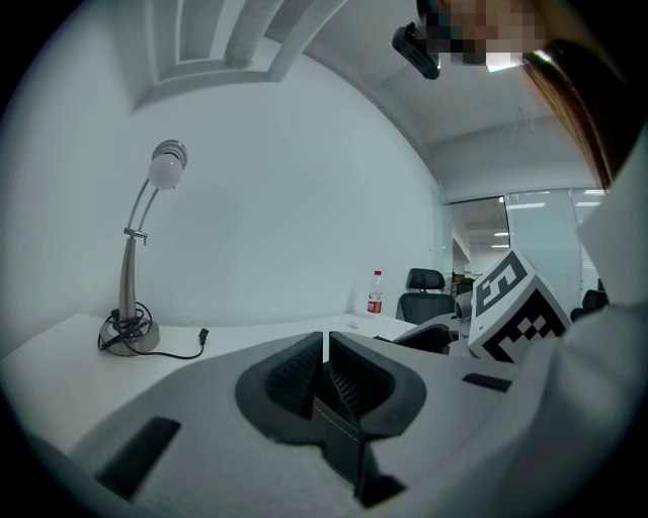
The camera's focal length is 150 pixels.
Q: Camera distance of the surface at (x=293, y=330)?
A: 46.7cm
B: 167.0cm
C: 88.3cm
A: A
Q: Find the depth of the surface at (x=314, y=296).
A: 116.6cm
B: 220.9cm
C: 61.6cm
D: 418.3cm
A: C
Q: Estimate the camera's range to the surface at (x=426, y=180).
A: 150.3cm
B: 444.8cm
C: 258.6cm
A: A
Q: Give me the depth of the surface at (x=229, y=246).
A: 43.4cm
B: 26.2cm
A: A
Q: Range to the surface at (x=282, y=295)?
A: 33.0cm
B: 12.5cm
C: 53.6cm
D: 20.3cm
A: C
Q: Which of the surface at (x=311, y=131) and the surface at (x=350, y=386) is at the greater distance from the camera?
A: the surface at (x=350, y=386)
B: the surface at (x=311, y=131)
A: B
